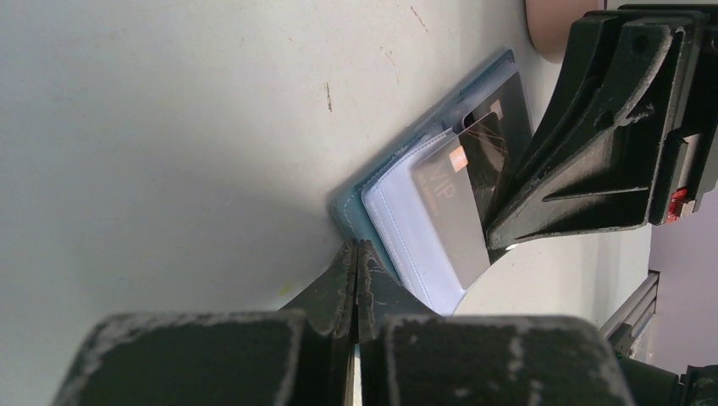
How far into the scene is the spot at [326, 108], counting from the camera?
Answer:
About 138 mm
Could you estimate how far the VIP card at pixel [454, 216] is from the camera?
Answer:
About 182 mm
Of the spot at [82, 277] and the spot at [663, 56], which lies nearer to the camera?
Answer:
The spot at [82, 277]
Which lies at the greater depth: the spot at [39, 58] or the spot at [339, 160]?
Answer:
The spot at [339, 160]
depth of the spot at [258, 243]
Answer:
About 125 mm
